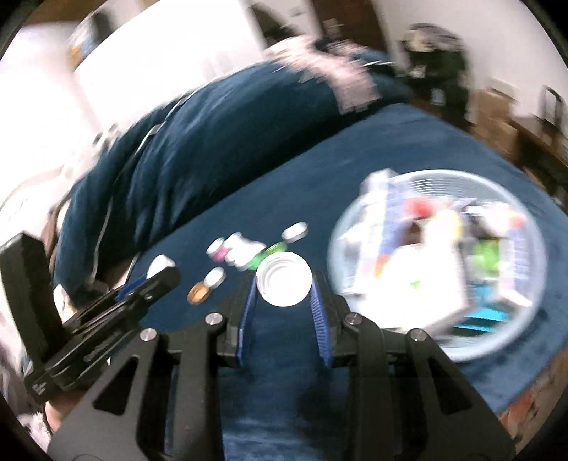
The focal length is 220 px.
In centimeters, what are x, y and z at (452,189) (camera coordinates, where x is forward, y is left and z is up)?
(23.3, -24.2, 5.2)

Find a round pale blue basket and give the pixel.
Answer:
[533,284]

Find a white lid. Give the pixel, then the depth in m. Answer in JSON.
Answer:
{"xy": [215, 277], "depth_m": 0.361}

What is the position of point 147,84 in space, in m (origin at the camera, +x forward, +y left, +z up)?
(1.213, 1.048, 1.126)

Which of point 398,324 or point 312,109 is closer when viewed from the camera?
point 398,324

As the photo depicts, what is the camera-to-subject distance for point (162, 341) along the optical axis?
0.221ft

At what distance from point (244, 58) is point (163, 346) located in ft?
5.919

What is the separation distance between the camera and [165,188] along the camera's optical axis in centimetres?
50.8

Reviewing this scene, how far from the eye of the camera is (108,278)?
1.737 ft

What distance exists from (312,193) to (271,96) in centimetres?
30.3

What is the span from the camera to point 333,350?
6.6cm

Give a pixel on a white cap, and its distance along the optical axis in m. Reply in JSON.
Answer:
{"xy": [284, 278], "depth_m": 0.117}

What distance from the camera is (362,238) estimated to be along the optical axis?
0.189m

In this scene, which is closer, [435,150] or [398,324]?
[398,324]

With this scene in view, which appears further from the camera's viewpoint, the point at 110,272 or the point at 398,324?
the point at 110,272

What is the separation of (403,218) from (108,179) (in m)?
0.627

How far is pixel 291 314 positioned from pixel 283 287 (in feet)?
0.569

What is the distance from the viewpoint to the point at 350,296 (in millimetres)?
174

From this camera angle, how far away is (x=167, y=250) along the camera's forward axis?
0.522 m

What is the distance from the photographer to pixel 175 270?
161mm
